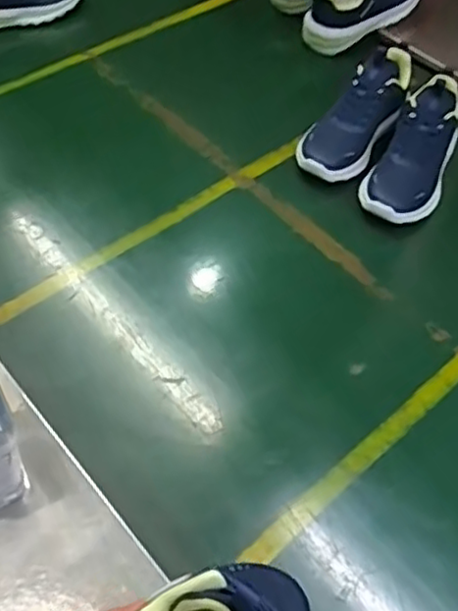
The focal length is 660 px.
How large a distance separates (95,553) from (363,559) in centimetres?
22.3

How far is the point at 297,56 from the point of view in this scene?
3.316 ft

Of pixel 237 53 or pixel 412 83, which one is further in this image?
pixel 237 53

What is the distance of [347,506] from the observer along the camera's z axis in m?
0.60

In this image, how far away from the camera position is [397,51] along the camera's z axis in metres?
0.84

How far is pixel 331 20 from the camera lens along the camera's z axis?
3.165 feet

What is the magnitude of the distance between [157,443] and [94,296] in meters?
0.18

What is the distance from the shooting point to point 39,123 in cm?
86.7

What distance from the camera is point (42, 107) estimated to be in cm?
88.2

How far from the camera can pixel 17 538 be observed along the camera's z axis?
1.762 feet

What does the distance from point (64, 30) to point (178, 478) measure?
730 millimetres

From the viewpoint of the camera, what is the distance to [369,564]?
0.58m

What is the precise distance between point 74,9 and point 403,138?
54.9cm

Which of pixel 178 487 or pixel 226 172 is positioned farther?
pixel 226 172

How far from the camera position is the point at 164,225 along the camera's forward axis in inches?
30.93

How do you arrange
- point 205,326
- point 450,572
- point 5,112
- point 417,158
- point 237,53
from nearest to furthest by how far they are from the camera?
point 450,572 → point 205,326 → point 417,158 → point 5,112 → point 237,53

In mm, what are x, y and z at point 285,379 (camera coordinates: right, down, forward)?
(56, 73, 670)

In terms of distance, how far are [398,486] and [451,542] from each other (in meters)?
0.06

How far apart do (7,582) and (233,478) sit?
0.21 metres

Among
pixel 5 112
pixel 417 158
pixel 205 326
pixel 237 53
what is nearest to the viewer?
pixel 205 326

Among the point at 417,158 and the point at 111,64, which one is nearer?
the point at 417,158

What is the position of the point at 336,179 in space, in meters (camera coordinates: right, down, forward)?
(0.132, -0.155, 0.810)

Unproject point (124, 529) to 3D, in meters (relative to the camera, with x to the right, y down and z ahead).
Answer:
(-0.086, 0.182, 0.553)
